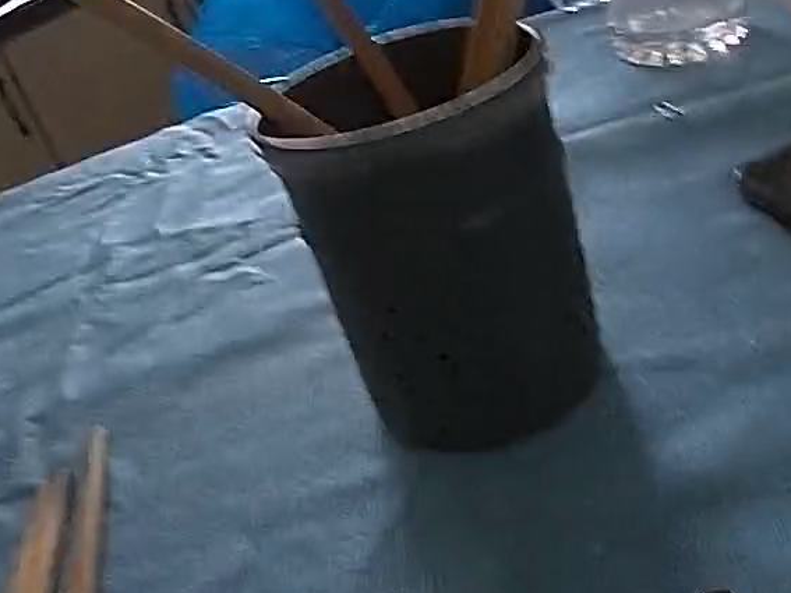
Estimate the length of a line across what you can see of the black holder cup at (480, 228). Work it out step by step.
Physical size ≈ 6.8 cm
Edges: (326, 285), (570, 195)
Apparent size = sqrt((570 - 326)^2 + (285 - 195)^2) = 260 px
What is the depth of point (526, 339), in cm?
22.2
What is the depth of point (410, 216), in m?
0.20
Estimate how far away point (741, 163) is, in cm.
30.7
